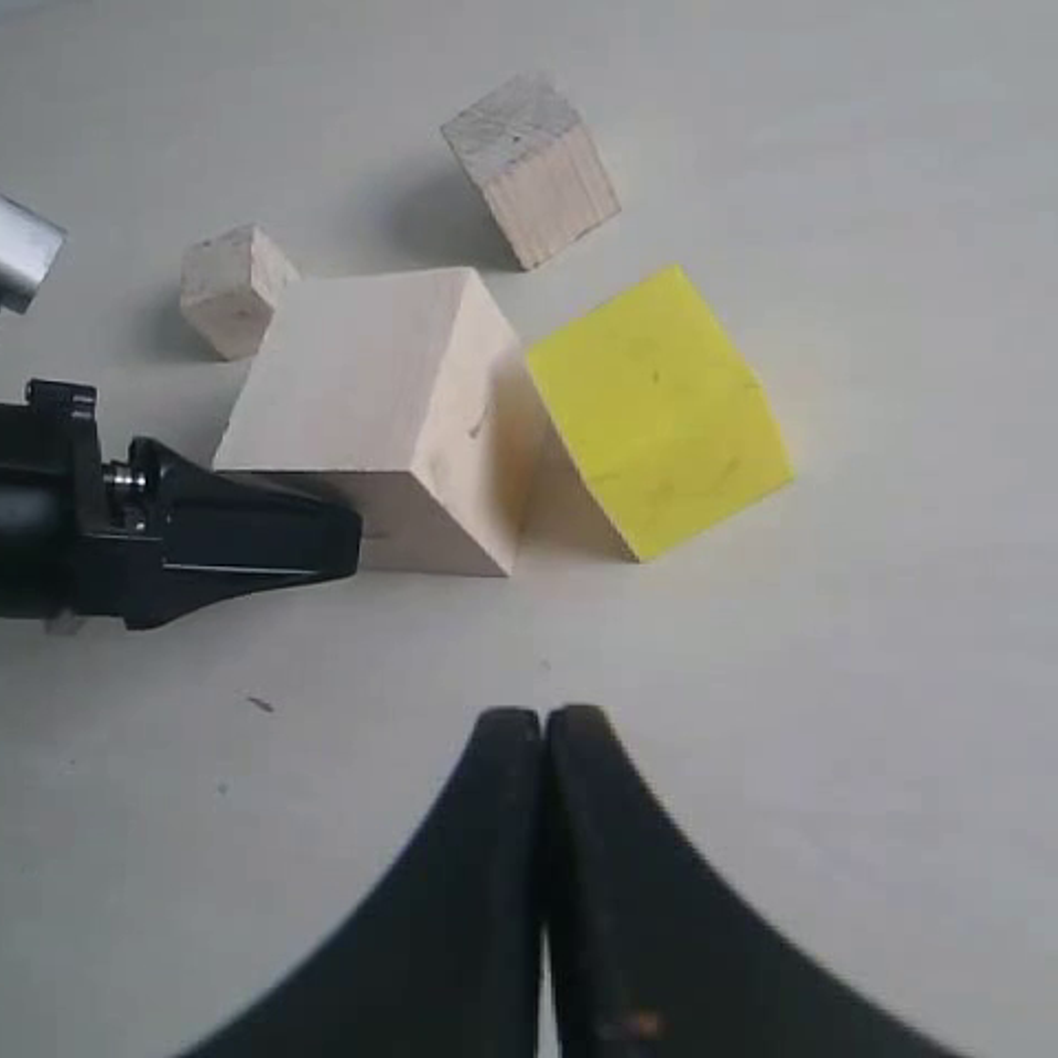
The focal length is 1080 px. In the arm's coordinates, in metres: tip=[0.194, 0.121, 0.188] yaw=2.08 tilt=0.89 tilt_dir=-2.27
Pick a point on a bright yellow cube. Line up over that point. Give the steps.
Bright yellow cube: pixel (657, 406)
Spot straight below the gripper: (834, 940)
Gap right in the picture ≈ -0.028 m
Gap up in the picture ≈ 0.149 m
Picture right, in the arm's axes = (cos(yaw), sin(yaw)) = (cos(2.08), sin(2.08)) = (-0.487, 0.873)
Picture up, in the arm's axes = (-sin(yaw), cos(yaw)) = (-0.873, -0.487)
Move = gap right · picture right + gap up · picture up = -0.028 · (-0.487, 0.873) + 0.149 · (-0.873, -0.487) = (-0.116, -0.097) m
New position = tip + move = (0.194, 0.121) + (-0.116, -0.097) = (0.078, 0.024) m
Length of the move = √((-0.116)² + (-0.097)²) = 0.151 m
Lined up to begin with (within 0.02 m)? 0.151 ≥ 0.02, so no
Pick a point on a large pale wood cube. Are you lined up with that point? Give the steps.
Large pale wood cube: pixel (389, 397)
Spot straight below the gripper: (834, 940)
Gap right in the picture ≈ -0.114 m
Gap up in the picture ≈ 0.160 m
Picture right, in the arm's axes = (cos(yaw), sin(yaw)) = (cos(2.08), sin(2.08)) = (-0.487, 0.873)
Picture up, in the arm's axes = (-sin(yaw), cos(yaw)) = (-0.873, -0.487)
Move = gap right · picture right + gap up · picture up = -0.114 · (-0.487, 0.873) + 0.160 · (-0.873, -0.487) = (-0.084, -0.177) m
New position = tip + move = (0.194, 0.121) + (-0.084, -0.177) = (0.110, -0.056) m
Length of the move = √((-0.084)² + (-0.177)²) = 0.196 m
Lined up (within 0.02 m)? 0.196 ≥ 0.02, so no
